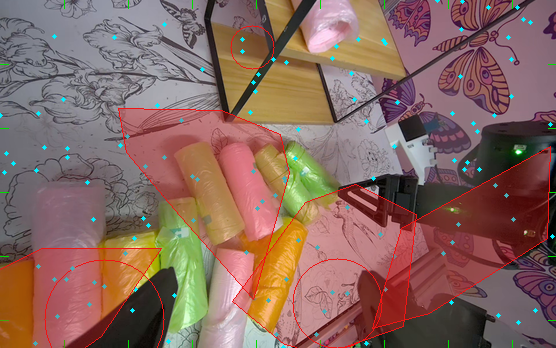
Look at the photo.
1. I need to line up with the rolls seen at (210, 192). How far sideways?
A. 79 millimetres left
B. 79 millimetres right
A.
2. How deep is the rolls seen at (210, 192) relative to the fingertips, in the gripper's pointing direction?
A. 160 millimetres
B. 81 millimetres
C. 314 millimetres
A.
